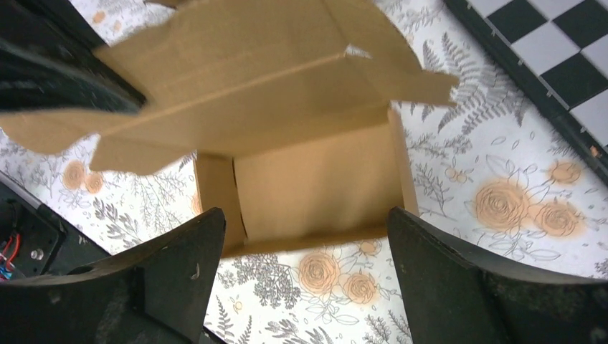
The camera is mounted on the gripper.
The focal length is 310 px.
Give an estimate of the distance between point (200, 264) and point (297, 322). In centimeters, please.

I get 21.1cm.

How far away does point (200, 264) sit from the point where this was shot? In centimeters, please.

The depth is 11.6cm.

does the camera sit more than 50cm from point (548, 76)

no

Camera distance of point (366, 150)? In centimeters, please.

29.1cm from the camera.

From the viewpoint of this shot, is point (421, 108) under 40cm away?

yes

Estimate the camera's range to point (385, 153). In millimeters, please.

I'd say 286mm.

